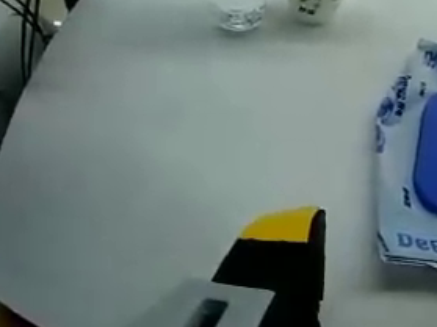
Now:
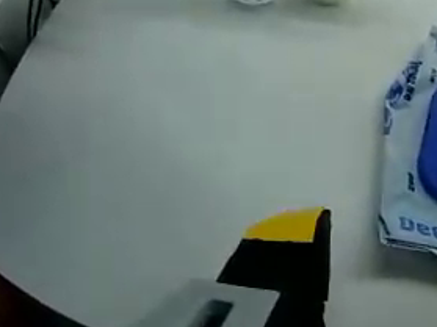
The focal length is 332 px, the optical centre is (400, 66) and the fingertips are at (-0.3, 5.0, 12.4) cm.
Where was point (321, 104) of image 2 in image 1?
[313, 126]
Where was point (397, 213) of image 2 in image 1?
[394, 230]
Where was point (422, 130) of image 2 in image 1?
[414, 145]
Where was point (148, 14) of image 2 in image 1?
[138, 48]
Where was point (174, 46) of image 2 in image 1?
[166, 78]
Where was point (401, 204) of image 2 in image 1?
[398, 220]
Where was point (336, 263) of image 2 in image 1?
[337, 281]
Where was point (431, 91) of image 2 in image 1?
[421, 105]
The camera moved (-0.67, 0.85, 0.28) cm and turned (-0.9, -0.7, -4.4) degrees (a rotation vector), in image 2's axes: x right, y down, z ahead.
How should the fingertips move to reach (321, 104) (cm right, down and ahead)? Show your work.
Same point in image 1: (313, 126)
Lens distortion: too large to triangulate
Depth by eye ≈ 23.4 cm
Right of the camera = (x - centre x) × depth / focal length = (321 - 400) × 23.4 / 332 = -5.6 cm
Down from the camera = (y - centre y) × depth / focal length = (104 - 66) × 23.4 / 332 = 2.7 cm
From the fingertips = (right, down, depth) - fingertips = (-5.6, 2.7, 23.4) - (-0.3, 5.0, 12.4) = (-5.3, -2.3, 11.0) cm
Is that point where the fingertips would close? no
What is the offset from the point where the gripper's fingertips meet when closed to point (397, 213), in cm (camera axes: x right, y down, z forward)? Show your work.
Same point in image 1: (394, 230)
Lens distortion: too large to triangulate
Depth by eye ≈ 17.9 cm
Right of the camera ≈ -0.2 cm
Down from the camera ≈ 8.5 cm
From the fingertips = (right, down, depth) - fingertips = (-0.2, 8.5, 17.9) - (-0.3, 5.0, 12.4) = (0.1, 3.5, 5.5) cm
Is that point where the fingertips would close? no
